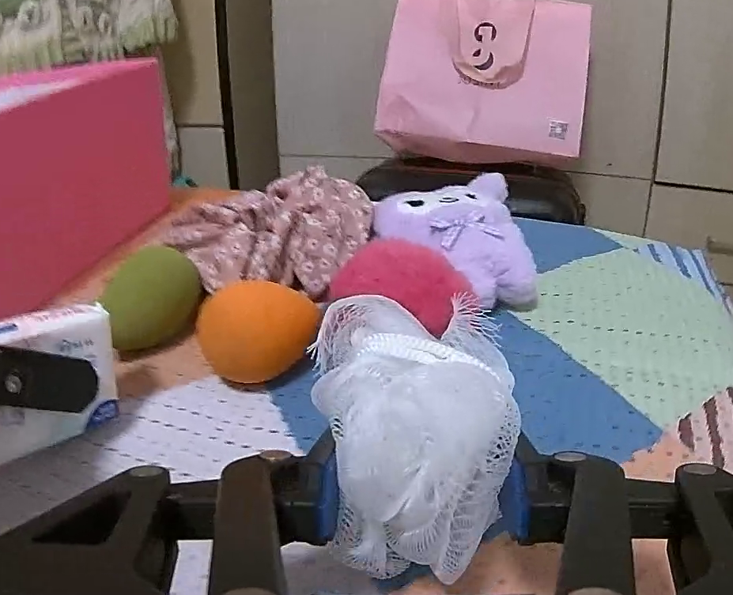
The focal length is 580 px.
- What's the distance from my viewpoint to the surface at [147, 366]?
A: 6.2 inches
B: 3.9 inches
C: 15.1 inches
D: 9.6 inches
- D
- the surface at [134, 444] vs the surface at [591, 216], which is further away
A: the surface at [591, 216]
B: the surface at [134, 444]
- A
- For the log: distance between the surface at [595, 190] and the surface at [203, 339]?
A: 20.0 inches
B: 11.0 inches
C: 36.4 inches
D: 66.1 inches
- C
